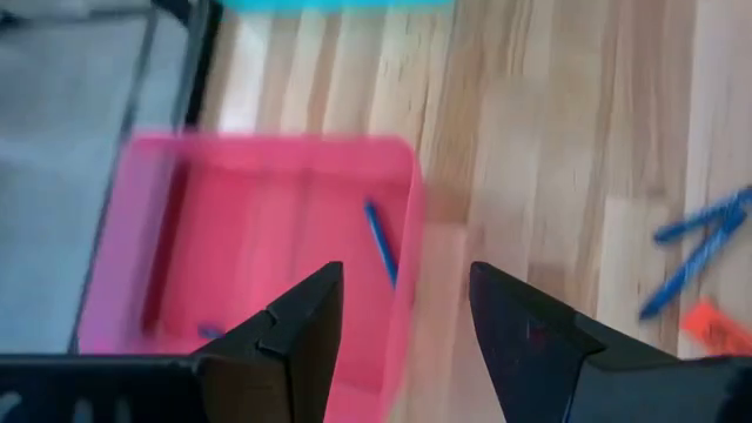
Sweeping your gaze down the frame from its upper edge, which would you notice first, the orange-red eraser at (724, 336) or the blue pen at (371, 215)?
the blue pen
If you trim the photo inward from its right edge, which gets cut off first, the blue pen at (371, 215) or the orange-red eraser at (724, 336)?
the orange-red eraser
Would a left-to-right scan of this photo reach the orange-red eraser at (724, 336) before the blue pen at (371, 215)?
no
